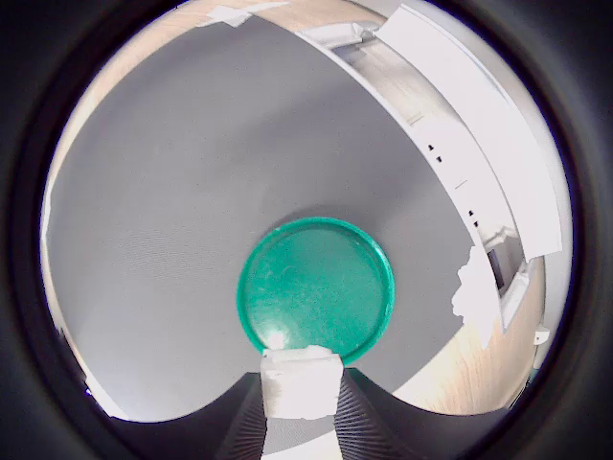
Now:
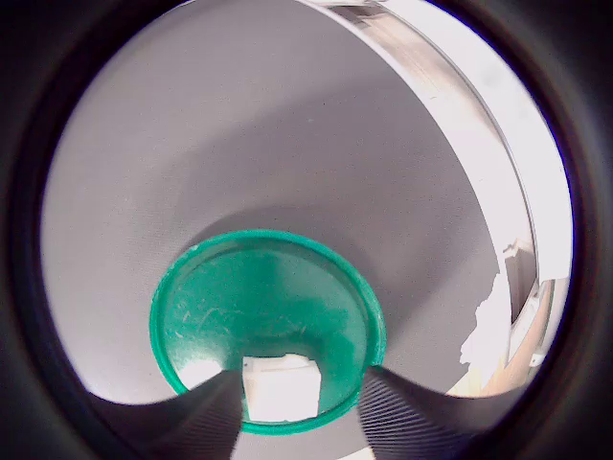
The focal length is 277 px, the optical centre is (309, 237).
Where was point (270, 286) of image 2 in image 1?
[322, 251]
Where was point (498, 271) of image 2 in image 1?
[473, 244]
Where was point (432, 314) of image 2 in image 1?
[423, 271]
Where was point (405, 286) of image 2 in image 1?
[402, 251]
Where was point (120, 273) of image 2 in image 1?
[209, 253]
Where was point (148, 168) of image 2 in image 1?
[234, 181]
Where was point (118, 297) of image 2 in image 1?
[204, 272]
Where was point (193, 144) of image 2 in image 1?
[267, 167]
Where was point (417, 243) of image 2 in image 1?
[407, 224]
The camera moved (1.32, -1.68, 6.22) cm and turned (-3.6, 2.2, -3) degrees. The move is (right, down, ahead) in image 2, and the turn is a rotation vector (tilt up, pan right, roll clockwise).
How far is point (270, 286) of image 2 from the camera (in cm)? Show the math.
Match in image 1: (322, 251)
Lens distortion: small
With the camera's turn undone = (322, 251) rotated by (3.6, -2.2, 3) degrees = (311, 234)
Disparity in y = 234 - 286 = -52 px
Pixels from centre = 234 - 237 = -3 px
Depth = (focal length · move down - pixels from centre · move ahead) / disparity = (277 · (-1.68) - (-3) · 6.22) / (-52) = (-465.36 - (-18.66)) / (-52) = -446.7 / (-52) = 8.6 cm
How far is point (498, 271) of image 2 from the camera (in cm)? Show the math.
Match in image 1: (473, 244)
Lens distortion: too large to triangulate
Depth ≈ 10.5 cm
